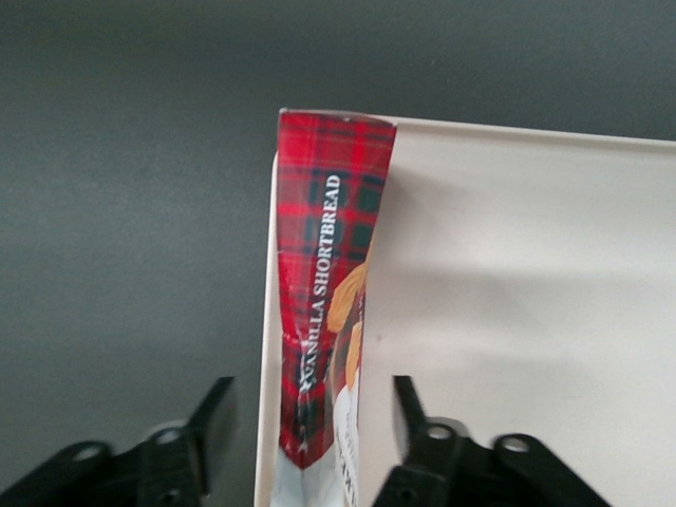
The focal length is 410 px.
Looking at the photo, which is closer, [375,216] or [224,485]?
[375,216]

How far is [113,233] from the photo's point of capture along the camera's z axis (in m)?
0.239

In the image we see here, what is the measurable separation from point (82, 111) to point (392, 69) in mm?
179

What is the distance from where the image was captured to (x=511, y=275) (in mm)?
248

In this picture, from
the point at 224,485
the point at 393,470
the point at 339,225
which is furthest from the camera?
the point at 224,485

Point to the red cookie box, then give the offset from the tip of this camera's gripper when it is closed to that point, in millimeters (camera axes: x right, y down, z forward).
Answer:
[322, 306], offset (6, -36, -26)

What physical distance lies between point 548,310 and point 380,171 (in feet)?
0.549

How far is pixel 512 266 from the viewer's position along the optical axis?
0.247 metres

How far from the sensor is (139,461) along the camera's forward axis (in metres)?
0.108

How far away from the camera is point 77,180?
23.6cm

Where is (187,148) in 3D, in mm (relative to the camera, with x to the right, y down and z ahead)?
(-89, -64, 237)

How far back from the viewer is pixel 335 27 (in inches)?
9.18

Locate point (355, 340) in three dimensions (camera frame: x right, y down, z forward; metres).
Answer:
(0.006, 0.033, 0.165)

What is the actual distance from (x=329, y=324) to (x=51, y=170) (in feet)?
0.667

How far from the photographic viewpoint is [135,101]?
0.766 ft

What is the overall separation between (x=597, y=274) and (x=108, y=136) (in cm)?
30.2

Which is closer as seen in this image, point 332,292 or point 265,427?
point 332,292

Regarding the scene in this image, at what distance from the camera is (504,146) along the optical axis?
0.241 meters
